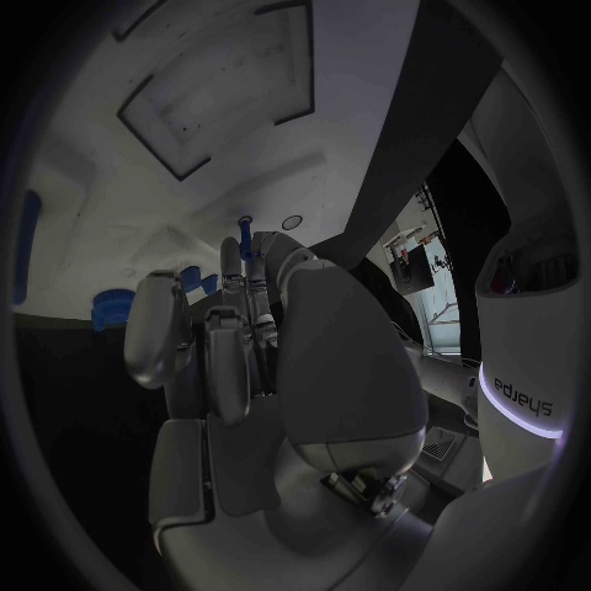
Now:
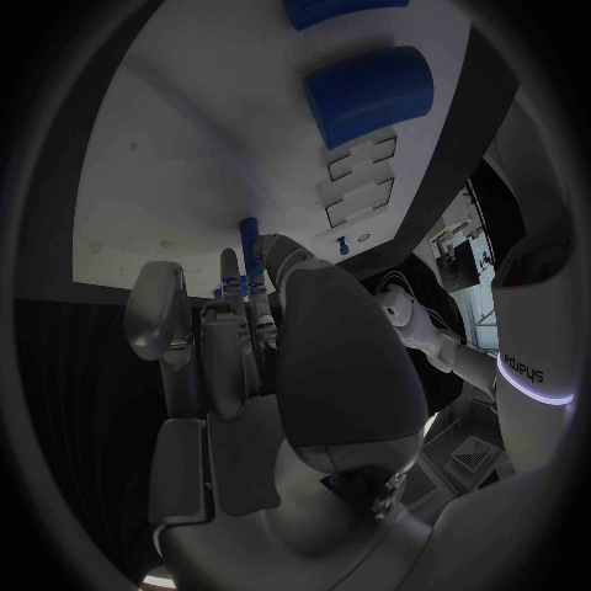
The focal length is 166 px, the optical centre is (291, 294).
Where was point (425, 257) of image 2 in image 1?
[378, 262]
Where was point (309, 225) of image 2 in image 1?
[166, 193]
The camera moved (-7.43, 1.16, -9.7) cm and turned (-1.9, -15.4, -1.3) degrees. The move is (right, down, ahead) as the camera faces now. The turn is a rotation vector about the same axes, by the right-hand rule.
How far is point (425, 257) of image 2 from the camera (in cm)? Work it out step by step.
In image 1: (378, 262)
Lens distortion: too large to triangulate
Depth by eye: about 133.8 cm
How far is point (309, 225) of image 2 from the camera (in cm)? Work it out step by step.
In image 1: (166, 193)
Lens distortion: too large to triangulate
Depth by eye: about 19.0 cm
